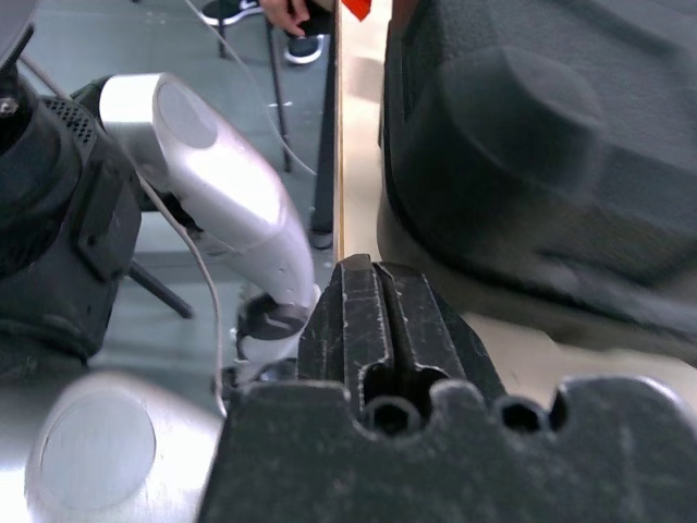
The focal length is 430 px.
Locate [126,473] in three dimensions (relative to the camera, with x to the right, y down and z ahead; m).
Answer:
(-0.103, 0.103, 0.203)

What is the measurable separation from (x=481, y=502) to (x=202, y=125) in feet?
1.174

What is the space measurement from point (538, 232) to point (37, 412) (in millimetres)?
232

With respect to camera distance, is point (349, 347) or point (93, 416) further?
point (93, 416)

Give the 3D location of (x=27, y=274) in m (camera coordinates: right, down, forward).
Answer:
(-0.139, 0.007, 0.189)

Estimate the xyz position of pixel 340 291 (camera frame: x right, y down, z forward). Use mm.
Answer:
(0, 6, 78)

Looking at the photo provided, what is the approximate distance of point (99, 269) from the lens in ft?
0.720

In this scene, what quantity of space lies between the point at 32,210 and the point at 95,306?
57 mm

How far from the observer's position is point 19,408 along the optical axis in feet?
0.663

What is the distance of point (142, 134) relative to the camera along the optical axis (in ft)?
0.999

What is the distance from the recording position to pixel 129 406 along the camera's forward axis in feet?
0.707

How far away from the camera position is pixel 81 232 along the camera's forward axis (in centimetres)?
20.5

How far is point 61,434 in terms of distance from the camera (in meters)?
0.201

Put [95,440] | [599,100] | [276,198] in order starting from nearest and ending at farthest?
[599,100] → [95,440] → [276,198]

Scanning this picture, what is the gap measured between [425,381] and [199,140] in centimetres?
32.8

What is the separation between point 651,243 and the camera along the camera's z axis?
11.0 centimetres

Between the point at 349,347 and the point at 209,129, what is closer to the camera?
the point at 349,347

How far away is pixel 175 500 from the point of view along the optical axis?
0.212 metres

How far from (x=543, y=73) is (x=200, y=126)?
0.994ft

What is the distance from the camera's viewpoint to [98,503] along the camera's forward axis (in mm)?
194

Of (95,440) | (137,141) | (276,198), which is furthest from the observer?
(276,198)

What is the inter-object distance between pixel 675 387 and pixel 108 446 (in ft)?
0.770

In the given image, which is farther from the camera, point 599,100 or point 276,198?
point 276,198
